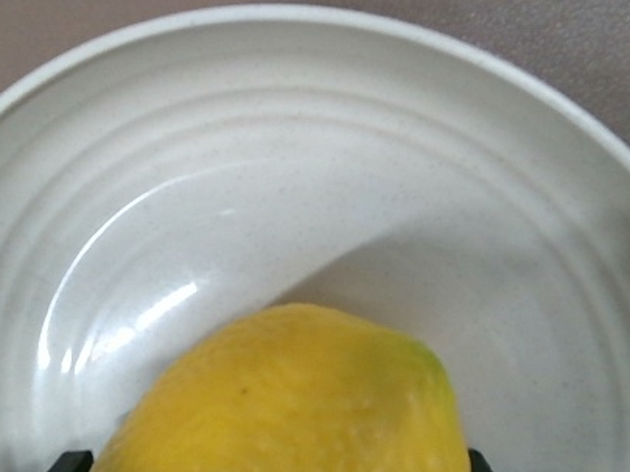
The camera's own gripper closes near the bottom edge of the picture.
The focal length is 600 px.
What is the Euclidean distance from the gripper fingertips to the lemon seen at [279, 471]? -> 8 centimeters
